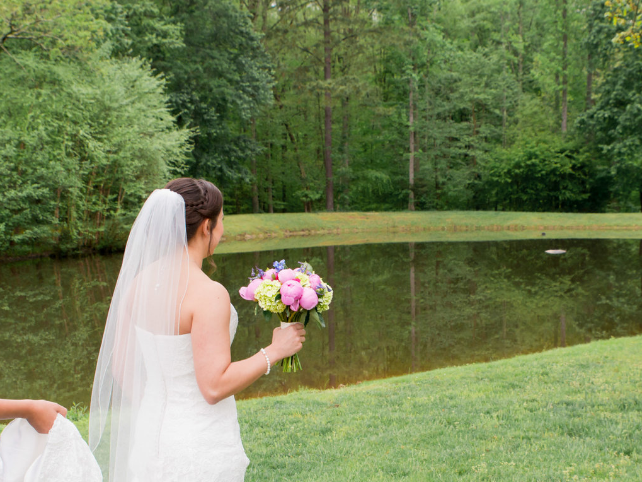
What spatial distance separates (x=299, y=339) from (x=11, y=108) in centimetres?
3317

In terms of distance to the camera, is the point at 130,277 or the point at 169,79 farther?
the point at 169,79

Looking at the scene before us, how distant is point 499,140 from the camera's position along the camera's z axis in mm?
56438

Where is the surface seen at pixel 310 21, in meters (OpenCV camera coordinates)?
(-0.65, -13.16, 55.75)

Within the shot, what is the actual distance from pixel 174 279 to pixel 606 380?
8.85 metres

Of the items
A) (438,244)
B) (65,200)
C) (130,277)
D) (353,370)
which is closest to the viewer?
(130,277)

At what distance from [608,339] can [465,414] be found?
796 centimetres

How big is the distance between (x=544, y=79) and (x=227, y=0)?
21.2 m

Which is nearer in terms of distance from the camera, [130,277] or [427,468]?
[130,277]

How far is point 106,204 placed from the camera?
3622 centimetres

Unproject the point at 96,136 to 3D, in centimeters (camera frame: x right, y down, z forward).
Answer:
(-892, -403, 3542)

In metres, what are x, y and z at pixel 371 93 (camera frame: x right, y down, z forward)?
(2.98, -8.63, 54.15)

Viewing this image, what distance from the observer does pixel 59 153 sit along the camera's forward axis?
33.8 meters

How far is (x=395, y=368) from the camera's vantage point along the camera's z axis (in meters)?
15.3

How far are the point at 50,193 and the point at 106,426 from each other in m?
31.7

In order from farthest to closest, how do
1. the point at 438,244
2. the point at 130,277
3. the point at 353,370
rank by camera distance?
the point at 438,244 → the point at 353,370 → the point at 130,277

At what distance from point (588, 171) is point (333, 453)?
4621 centimetres

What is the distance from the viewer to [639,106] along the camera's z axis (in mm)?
47260

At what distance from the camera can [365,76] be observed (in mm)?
55105

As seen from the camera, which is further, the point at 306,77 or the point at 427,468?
the point at 306,77

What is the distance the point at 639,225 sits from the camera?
4625cm

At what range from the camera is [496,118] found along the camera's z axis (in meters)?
56.7

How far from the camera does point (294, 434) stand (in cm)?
921
